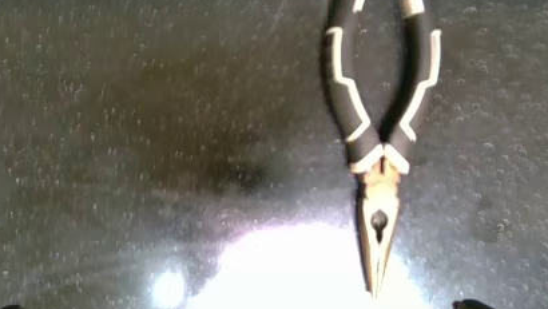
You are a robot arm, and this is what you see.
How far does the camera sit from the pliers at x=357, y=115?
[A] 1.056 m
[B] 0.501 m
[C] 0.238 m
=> C
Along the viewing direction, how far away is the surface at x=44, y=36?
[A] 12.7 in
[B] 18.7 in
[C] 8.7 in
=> C
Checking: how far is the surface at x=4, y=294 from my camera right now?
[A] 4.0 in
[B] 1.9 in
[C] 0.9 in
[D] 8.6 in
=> D
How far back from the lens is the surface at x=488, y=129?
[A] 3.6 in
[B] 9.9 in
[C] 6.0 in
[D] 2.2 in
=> B
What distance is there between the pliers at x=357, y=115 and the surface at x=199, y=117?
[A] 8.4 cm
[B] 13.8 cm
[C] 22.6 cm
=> A
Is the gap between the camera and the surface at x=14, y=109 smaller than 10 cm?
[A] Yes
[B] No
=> B
